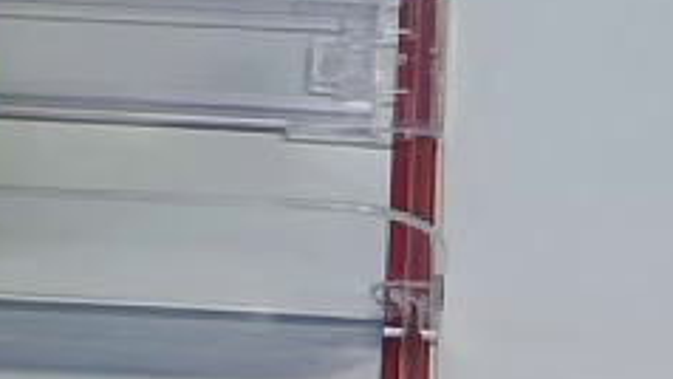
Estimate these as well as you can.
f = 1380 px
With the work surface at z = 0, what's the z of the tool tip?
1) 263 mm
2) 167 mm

2) 167 mm

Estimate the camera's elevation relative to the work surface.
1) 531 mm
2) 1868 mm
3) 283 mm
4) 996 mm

3) 283 mm

